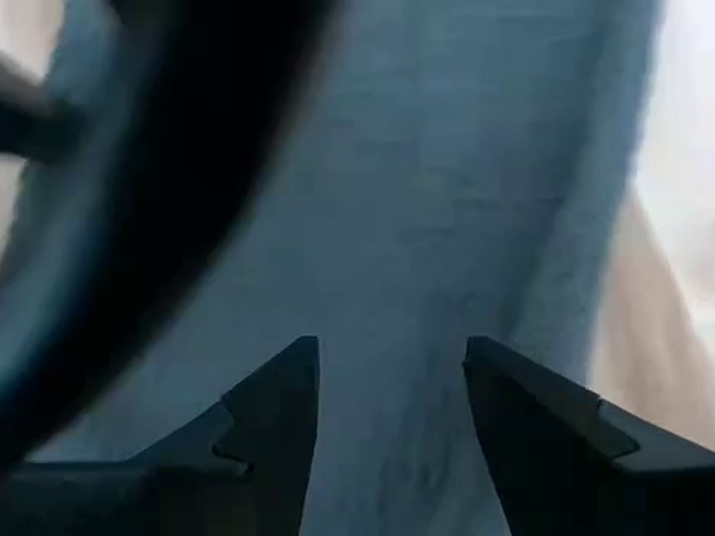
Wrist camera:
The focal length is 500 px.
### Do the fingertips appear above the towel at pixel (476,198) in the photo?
no

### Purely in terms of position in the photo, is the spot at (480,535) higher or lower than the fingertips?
lower

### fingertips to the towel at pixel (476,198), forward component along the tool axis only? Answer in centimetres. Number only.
7.0

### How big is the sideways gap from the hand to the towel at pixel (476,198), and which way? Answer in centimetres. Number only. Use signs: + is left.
-3.2

